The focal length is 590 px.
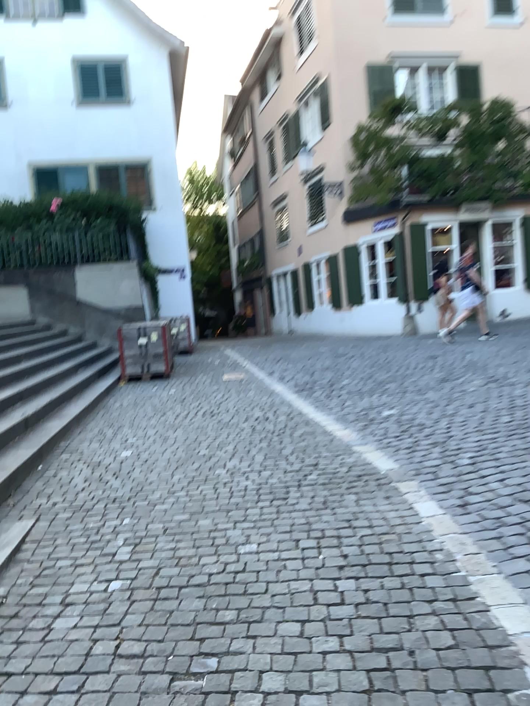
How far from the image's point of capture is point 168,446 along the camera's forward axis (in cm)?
497

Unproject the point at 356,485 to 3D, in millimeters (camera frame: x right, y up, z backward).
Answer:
(597, -908, -3818)

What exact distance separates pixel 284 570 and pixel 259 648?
0.57 meters

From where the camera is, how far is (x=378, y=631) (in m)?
2.22

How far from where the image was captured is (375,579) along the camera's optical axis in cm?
260

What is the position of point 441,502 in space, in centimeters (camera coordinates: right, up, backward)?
(103, -91, -342)

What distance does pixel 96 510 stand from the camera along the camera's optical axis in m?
3.67

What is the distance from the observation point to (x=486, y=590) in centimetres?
244

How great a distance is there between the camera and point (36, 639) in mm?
2322

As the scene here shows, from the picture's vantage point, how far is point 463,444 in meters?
4.40

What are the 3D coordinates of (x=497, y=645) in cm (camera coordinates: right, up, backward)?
(82, -106, -207)

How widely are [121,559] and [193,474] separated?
52.3 inches

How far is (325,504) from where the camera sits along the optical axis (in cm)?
352

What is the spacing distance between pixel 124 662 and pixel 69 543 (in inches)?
46.9

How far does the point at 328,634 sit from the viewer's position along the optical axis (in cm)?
222

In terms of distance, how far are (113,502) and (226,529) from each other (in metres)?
0.94
